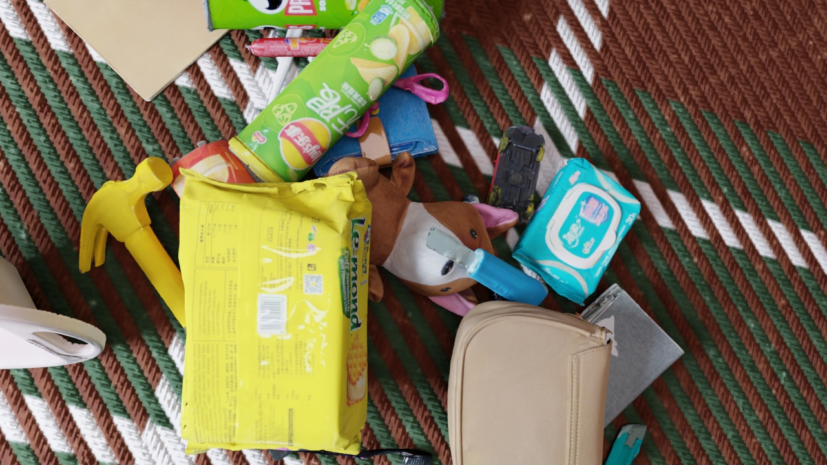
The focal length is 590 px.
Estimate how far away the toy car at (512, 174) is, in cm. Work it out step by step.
Endpoints: (527, 126), (510, 209)
Actual span ≈ 9.1 cm
Span in the image = √((527 - 510)² + (209 - 126)²) = 85 px
Depth = focal length × actual span / span in the image = 590 × 9.1 / 85 = 63.2 cm
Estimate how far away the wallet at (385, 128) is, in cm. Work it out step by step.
Endpoints: (313, 169), (436, 136)
Actual span ≈ 13.2 cm
Span in the image = √((436 - 313)² + (169 - 136)²) = 127 px
Depth = focal length × actual span / span in the image = 590 × 13.2 / 127 = 61.3 cm
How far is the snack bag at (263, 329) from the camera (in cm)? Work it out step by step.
Endpoints: (274, 184), (274, 448)
Actual span ≈ 22.0 cm
Span in the image = 448 - 184 = 264 px
Depth = focal length × actual span / span in the image = 590 × 22.0 / 264 = 49.2 cm
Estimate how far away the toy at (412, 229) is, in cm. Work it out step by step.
Endpoints: (331, 166), (476, 304)
Actual span ≈ 19.0 cm
Span in the image = √((476 - 331)² + (304 - 166)²) = 200 px
Depth = focal length × actual span / span in the image = 590 × 19.0 / 200 = 56.0 cm
